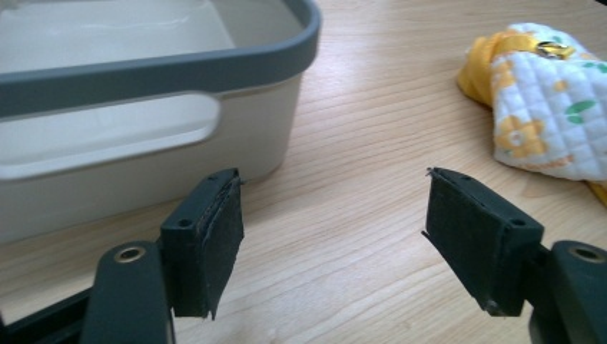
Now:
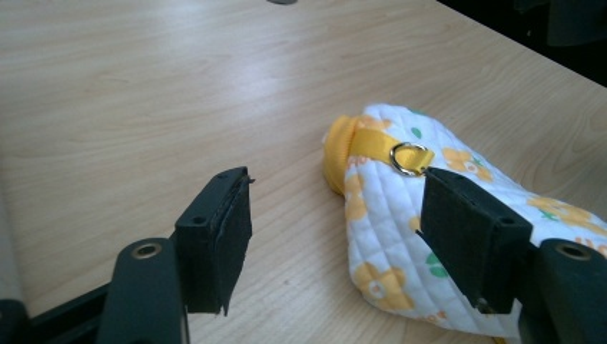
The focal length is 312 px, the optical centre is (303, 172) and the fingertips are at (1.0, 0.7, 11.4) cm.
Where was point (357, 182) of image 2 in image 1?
[505, 66]
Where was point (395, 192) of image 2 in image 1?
[543, 67]
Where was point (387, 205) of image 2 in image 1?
[535, 75]
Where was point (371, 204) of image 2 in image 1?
[520, 76]
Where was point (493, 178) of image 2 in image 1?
out of view
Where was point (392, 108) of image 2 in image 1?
[535, 25]
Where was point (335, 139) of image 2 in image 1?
[479, 49]
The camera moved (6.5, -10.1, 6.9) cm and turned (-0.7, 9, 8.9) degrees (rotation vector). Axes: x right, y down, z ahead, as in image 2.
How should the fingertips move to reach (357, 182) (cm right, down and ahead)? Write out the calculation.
In image 1: (505, 66)
Lens distortion: small
Without the rotation = (505, 66) rotated by (0.7, -9, -8.9) degrees = (425, 46)
Disparity in y = 46 − 182 = -136 px
Pixels from centre = 46 − 172 = -126 px
Depth = (focal length × move down − pixels from centre × move ahead) / disparity = (312 × (-10.1) − (-126) × 6.9) / (-136) = (-3151.2 − (-869.4)) / (-136) = -2281.8 / (-136) = 16.8 cm
Right of the camera = (x − centre x) × depth / focal length = (357 − 303) × 16.8 / 312 = 2.9 cm
Down from the camera = (y − centre y) × depth / focal length = (182 − 172) × 16.8 / 312 = 0.5 cm
From the fingertips = (right, down, depth) − fingertips = (2.9, 0.5, 16.8) − (1.0, 0.7, 11.4) = (1.9, -0.2, 5.4) cm
Between the fingers? no
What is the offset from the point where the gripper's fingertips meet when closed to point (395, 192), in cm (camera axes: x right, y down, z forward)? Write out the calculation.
In image 1: (543, 67)
Lens distortion: small
Without the rotation = (543, 67) rotated by (0.7, -9, -8.9) degrees = (457, 44)
Disparity in y = 44 − 192 = -148 px
Pixels from centre = 44 − 172 = -128 px
Depth = (focal length × move down − pixels from centre × move ahead) / disparity = (312 × (-10.1) − (-128) × 6.9) / (-148) = (-3151.2 − (-883.2)) / (-148) = -2268 / (-148) = 15.3 cm
Right of the camera = (x − centre x) × depth / focal length = (395 − 303) × 15.3 / 312 = 4.5 cm
Down from the camera = (y − centre y) × depth / focal length = (192 − 172) × 15.3 / 312 = 1.0 cm
From the fingertips = (right, down, depth) − fingertips = (4.5, 1.0, 15.3) − (1.0, 0.7, 11.4) = (3.5, 0.3, 3.9) cm
Between the fingers? no
